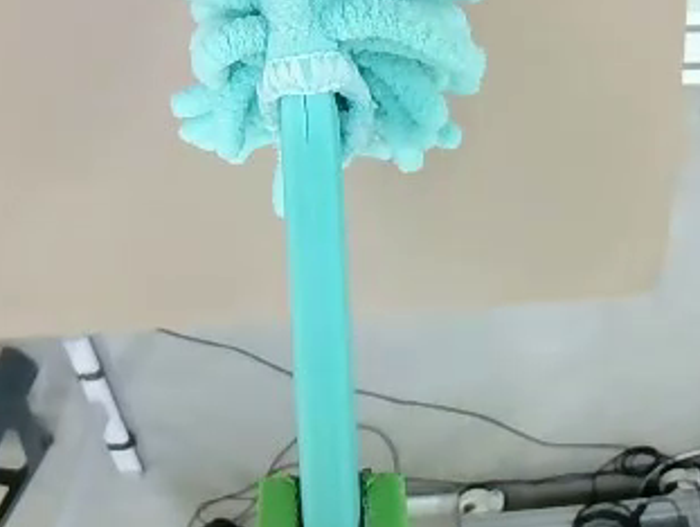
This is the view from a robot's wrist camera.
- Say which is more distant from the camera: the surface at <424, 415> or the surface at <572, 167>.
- the surface at <424, 415>
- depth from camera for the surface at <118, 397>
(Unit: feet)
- 5.9 ft
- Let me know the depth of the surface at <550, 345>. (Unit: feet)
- 5.5 ft
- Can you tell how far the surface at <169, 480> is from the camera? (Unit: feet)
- 6.5 ft
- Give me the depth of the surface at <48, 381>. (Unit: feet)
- 5.9 ft
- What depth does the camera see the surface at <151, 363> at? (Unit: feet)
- 5.7 ft
